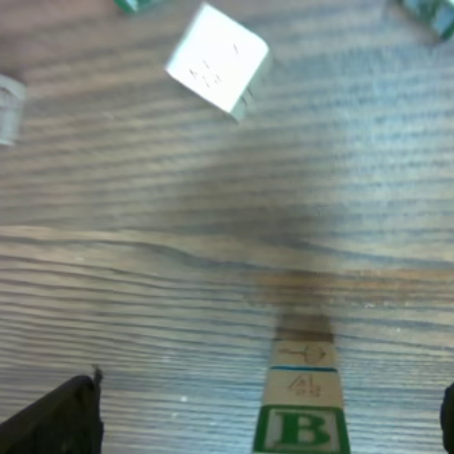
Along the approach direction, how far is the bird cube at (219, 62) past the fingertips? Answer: 0.114 metres
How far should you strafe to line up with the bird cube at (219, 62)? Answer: left: 0.025 metres
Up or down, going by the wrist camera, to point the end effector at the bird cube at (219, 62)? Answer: up
